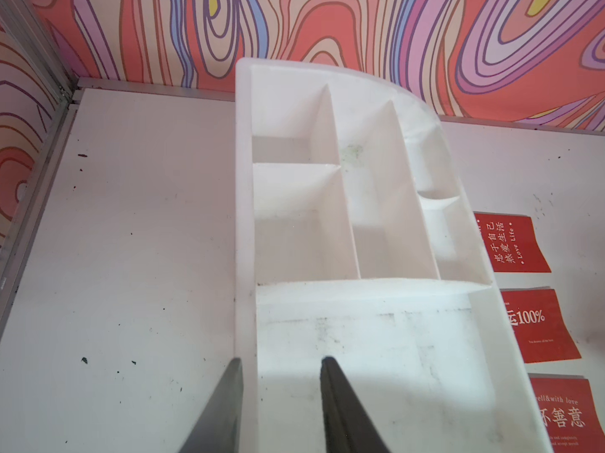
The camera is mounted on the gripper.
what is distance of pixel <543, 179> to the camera 57.4 cm.
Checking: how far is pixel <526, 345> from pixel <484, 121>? 41.4 cm.
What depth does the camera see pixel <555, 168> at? 59.1 cm.
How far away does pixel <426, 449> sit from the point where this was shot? 17.6 cm.
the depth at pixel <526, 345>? 43.8 cm.
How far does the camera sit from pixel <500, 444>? 18.4 cm.
